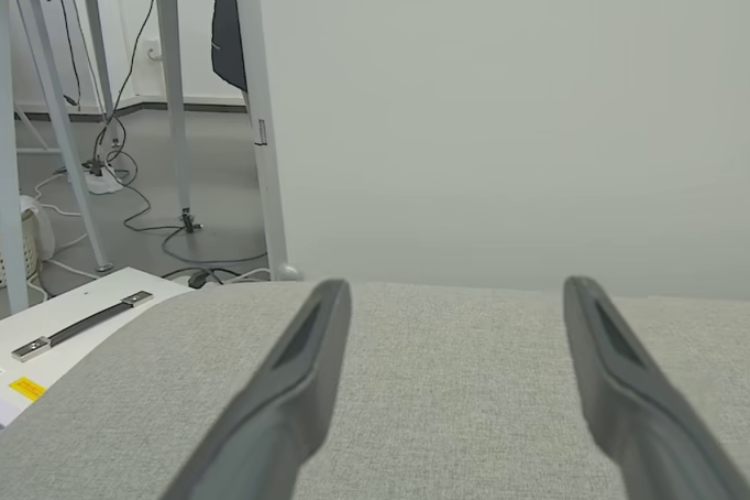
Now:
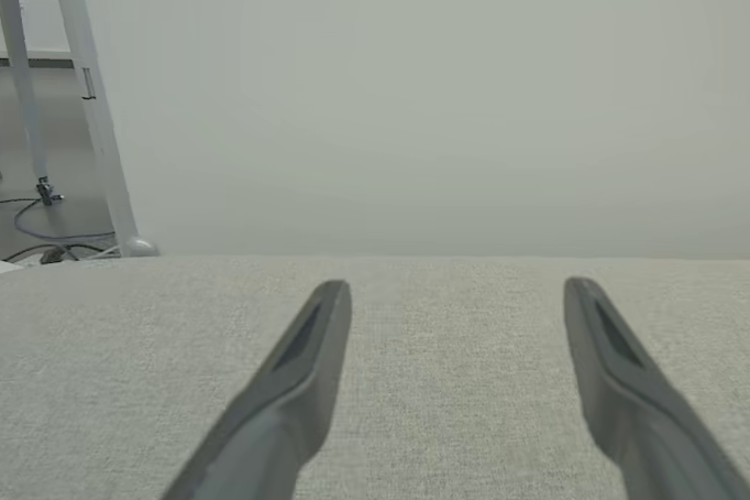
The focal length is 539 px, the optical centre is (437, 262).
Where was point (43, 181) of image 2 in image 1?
[186, 211]
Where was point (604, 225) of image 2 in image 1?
[720, 270]
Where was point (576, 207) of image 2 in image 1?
[693, 252]
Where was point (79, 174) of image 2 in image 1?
[214, 206]
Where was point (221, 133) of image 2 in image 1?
[367, 176]
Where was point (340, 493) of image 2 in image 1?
[515, 483]
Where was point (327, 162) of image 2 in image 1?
[457, 203]
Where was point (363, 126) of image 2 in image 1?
[492, 171]
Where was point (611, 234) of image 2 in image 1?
[728, 279]
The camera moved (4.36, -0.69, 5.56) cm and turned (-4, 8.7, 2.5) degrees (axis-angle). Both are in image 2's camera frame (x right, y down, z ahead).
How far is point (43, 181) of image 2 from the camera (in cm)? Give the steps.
Match in image 1: (186, 211)
Lens distortion: too large to triangulate
Depth by eye: about 123.6 cm
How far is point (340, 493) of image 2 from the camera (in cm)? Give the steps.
Match in image 1: (515, 483)
Lens distortion: small
With the camera's turn undone = (515, 483) rotated by (4, -8.7, -2.5) degrees = (440, 436)
Shift in x = 440 - 340 = 100 px
Pixels from centre = 440 - 437 = 3 px
Depth = (focal length * move right - pixels from centre * move ahead) / shift = (539 * 4.36 - 3 * 5.56) / 100 = (2350.04 - 16.68) / 100 = 2333.36 / 100 = 23.3 cm
